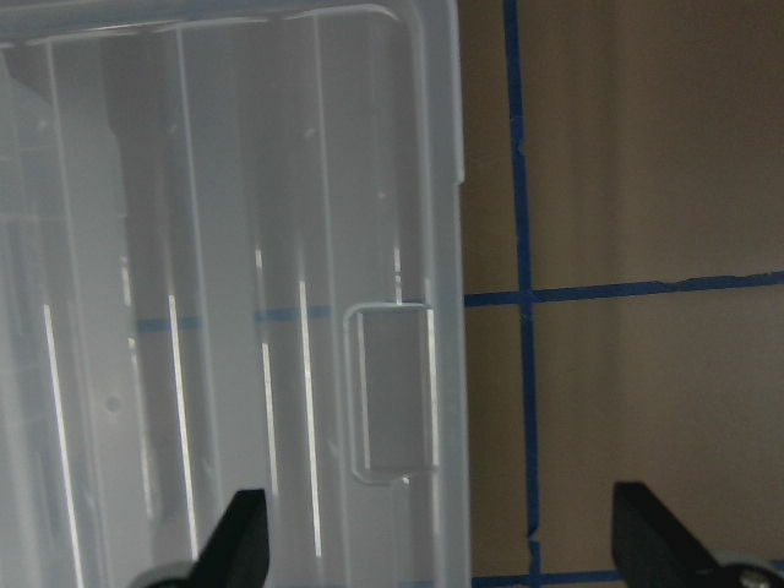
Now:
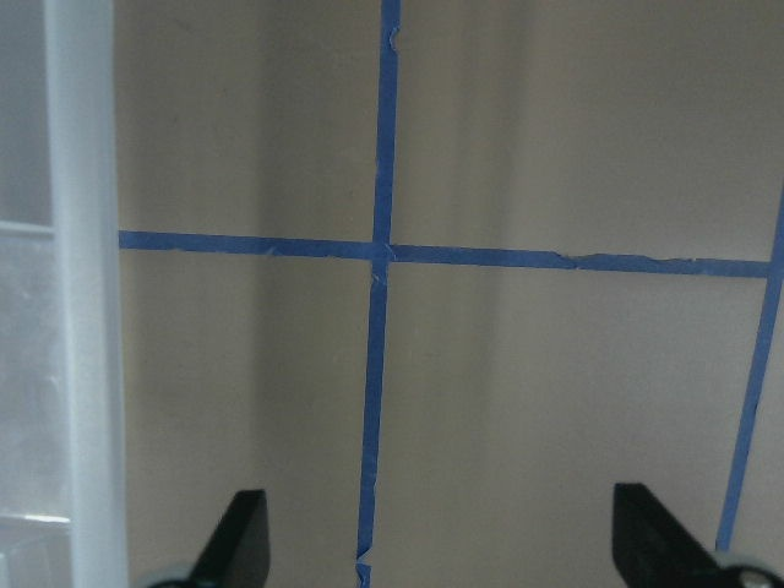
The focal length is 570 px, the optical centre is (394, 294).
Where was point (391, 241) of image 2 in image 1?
[532, 288]
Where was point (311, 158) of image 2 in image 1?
[469, 236]
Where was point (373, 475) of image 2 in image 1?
[535, 468]
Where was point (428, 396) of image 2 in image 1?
[572, 402]
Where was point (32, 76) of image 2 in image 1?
[275, 205]
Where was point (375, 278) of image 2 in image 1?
[523, 317]
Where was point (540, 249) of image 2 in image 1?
[646, 280]
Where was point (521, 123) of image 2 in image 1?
[619, 191]
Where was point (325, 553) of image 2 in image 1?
[503, 534]
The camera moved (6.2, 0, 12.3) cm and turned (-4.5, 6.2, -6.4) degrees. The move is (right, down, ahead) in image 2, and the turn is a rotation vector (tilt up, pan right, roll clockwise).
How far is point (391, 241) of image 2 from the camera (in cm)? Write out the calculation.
In image 1: (532, 288)
Lens distortion: small
With the camera's turn undone = (532, 288) rotated by (4.5, -6.2, 6.4) degrees = (471, 256)
Parallax in x = 471 - 391 = 80 px
Pixels from centre = 471 - 394 = 77 px
Depth = (focal length · move right - pixels from centre · move ahead) / parallax = (570 · 6.2 - 77 · 12.3) / 80 = (3534 - 947.1) / 80 = 2586.9 / 80 = 32.3 cm
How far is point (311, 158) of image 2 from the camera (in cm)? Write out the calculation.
In image 1: (469, 236)
Lens distortion: small
With the camera's turn undone = (469, 236) rotated by (4.5, -6.2, 6.4) degrees = (416, 196)
Parallax in x = 416 - 311 = 105 px
Pixels from centre = 416 - 394 = 22 px
Depth = (focal length · move right - pixels from centre · move ahead) / parallax = (570 · 6.2 - 22 · 12.3) / 105 = (3534 - 270.6) / 105 = 3263.4 / 105 = 31.1 cm
